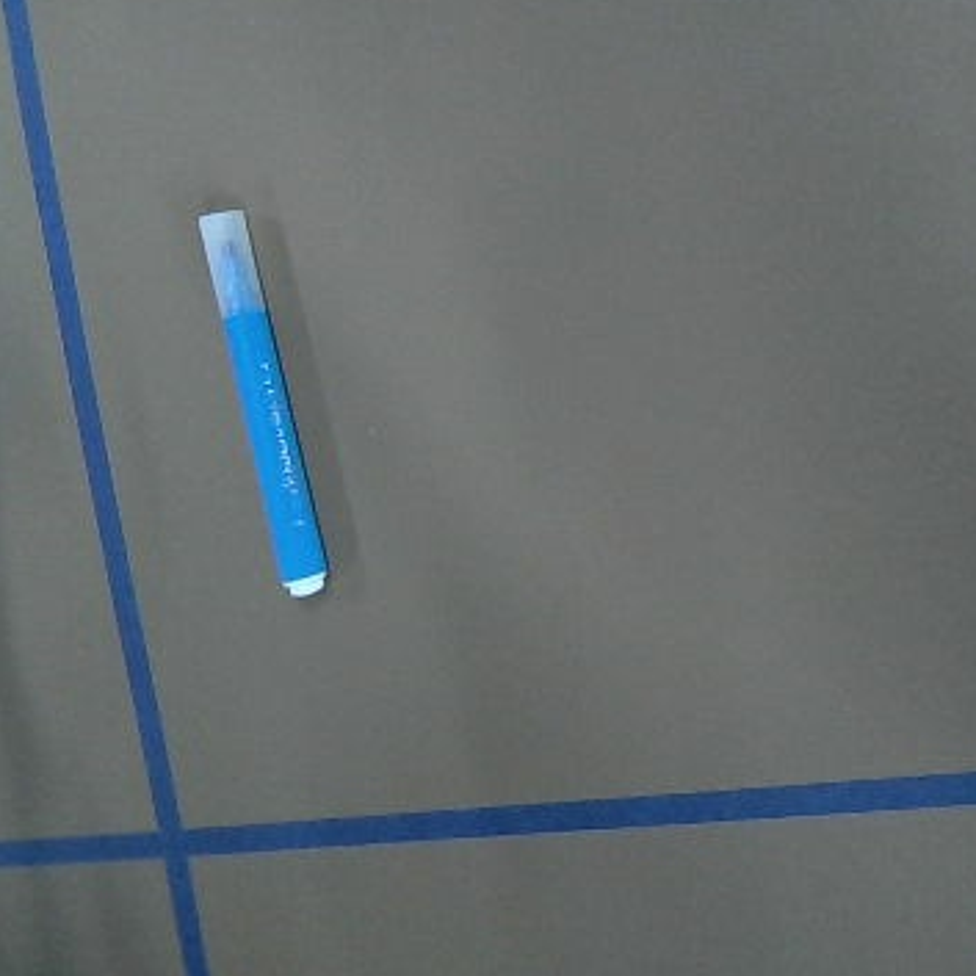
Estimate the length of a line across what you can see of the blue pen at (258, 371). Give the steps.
Physical size ≈ 13.3 cm
Edges: (222, 213), (309, 593)
Size in pixels = √((309 - 222)² + (593 - 213)²) = 390 px
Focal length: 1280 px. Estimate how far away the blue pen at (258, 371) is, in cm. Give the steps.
Depth = focal length · physical size / size in pixels = 1280 · 13.3 / 390 = 43.7 cm
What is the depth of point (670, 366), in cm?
40.2
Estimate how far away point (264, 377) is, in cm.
43.4
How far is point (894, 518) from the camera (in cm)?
38.4
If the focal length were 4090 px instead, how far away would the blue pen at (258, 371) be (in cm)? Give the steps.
Depth = focal length · physical size / size in pixels = 4090 · 13.3 / 390 = 139.5 cm
